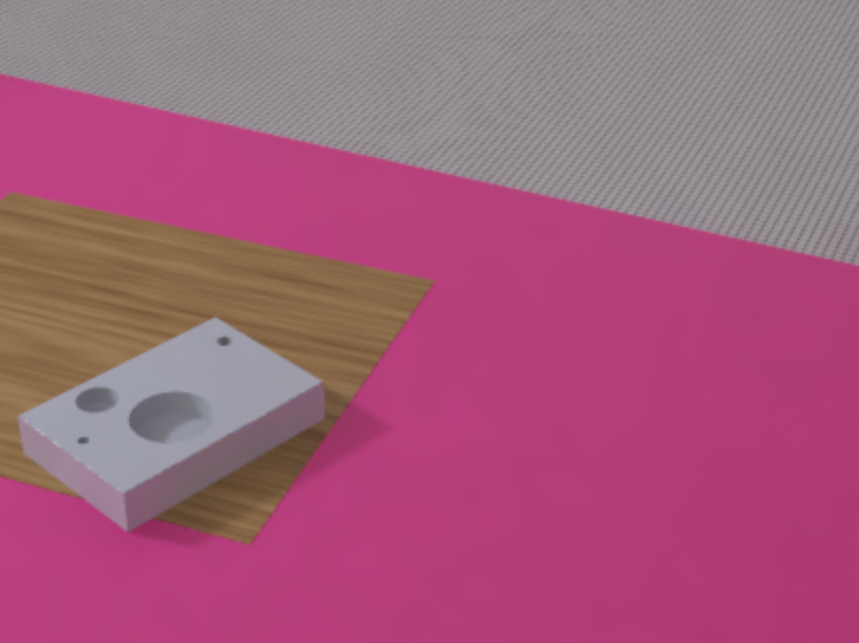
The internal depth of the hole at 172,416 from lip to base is 0.5 in.
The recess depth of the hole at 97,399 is 0.3 in.
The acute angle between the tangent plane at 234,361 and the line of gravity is 90°.
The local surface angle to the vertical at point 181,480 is 0°.
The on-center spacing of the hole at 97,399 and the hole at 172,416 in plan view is 1.5 in.
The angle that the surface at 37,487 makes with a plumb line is 87°.
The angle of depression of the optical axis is 33°.
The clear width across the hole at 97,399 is 0.8 in.
